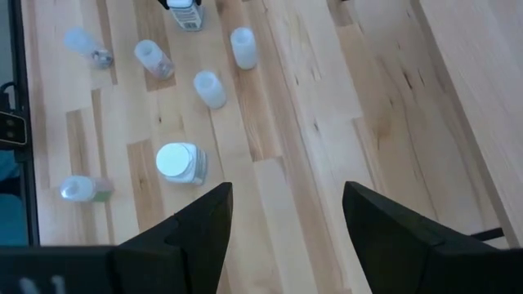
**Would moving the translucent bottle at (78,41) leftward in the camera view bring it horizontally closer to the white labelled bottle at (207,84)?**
no

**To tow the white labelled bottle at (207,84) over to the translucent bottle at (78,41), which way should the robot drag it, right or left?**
left

